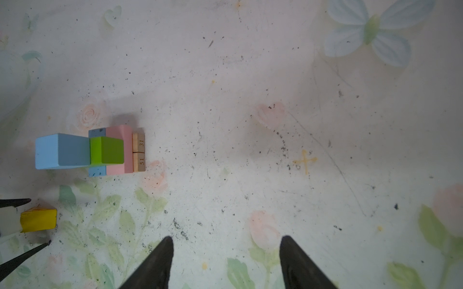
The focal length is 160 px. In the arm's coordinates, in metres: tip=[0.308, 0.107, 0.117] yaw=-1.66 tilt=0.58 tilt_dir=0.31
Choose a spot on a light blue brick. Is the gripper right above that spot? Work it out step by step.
Light blue brick: pixel (97, 171)
Going straight down, the gripper lands at: (246, 202)
Gap right in the picture ~ -0.193 m
Gap up in the picture ~ 0.037 m
Picture right, in the arm's axes = (cos(yaw), sin(yaw)) = (cos(-1.66), sin(-1.66)) = (-0.089, -0.996)
Picture up, in the arm's axes = (-sin(yaw), cos(yaw)) = (0.996, -0.089)
Move = gap right * picture right + gap up * picture up = -0.193 * (-0.089, -0.996) + 0.037 * (0.996, -0.089) = (0.054, 0.189) m
New position = tip + move = (0.308, 0.107) + (0.054, 0.189) = (0.362, 0.296) m
Length of the move = sqrt(0.054**2 + 0.189**2) = 0.197 m
Lined up (within 0.02 m)? 0.197 >= 0.02, so no
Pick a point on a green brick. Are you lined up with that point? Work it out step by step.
Green brick: pixel (106, 147)
Going straight down, the gripper lands at: (246, 202)
Gap right in the picture ~ -0.152 m
Gap up in the picture ~ 0.063 m
Picture right, in the arm's axes = (cos(yaw), sin(yaw)) = (cos(-1.66), sin(-1.66)) = (-0.089, -0.996)
Picture up, in the arm's axes = (-sin(yaw), cos(yaw)) = (0.996, -0.089)
Move = gap right * picture right + gap up * picture up = -0.152 * (-0.089, -0.996) + 0.063 * (0.996, -0.089) = (0.076, 0.146) m
New position = tip + move = (0.308, 0.107) + (0.076, 0.146) = (0.384, 0.253) m
Length of the move = sqrt(0.076**2 + 0.146**2) = 0.165 m
Lined up (within 0.02 m)? 0.165 >= 0.02, so no
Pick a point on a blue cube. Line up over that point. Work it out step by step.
Blue cube: pixel (61, 151)
Going straight down, the gripper lands at: (246, 202)
Gap right in the picture ~ -0.167 m
Gap up in the picture ~ 0.057 m
Picture right, in the arm's axes = (cos(yaw), sin(yaw)) = (cos(-1.66), sin(-1.66)) = (-0.089, -0.996)
Picture up, in the arm's axes = (-sin(yaw), cos(yaw)) = (0.996, -0.089)
Move = gap right * picture right + gap up * picture up = -0.167 * (-0.089, -0.996) + 0.057 * (0.996, -0.089) = (0.072, 0.161) m
New position = tip + move = (0.308, 0.107) + (0.072, 0.161) = (0.380, 0.268) m
Length of the move = sqrt(0.072**2 + 0.161**2) = 0.176 m
Lined up before moving (within 0.02 m)? 0.176 >= 0.02, so no
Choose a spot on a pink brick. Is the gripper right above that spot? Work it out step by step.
Pink brick: pixel (121, 131)
Going straight down, the gripper lands at: (246, 202)
Gap right in the picture ~ -0.157 m
Gap up in the picture ~ 0.084 m
Picture right, in the arm's axes = (cos(yaw), sin(yaw)) = (cos(-1.66), sin(-1.66)) = (-0.089, -0.996)
Picture up, in the arm's axes = (-sin(yaw), cos(yaw)) = (0.996, -0.089)
Move = gap right * picture right + gap up * picture up = -0.157 * (-0.089, -0.996) + 0.084 * (0.996, -0.089) = (0.098, 0.149) m
New position = tip + move = (0.308, 0.107) + (0.098, 0.149) = (0.406, 0.256) m
Length of the move = sqrt(0.098**2 + 0.149**2) = 0.178 m
Lined up (within 0.02 m)? 0.178 >= 0.02, so no
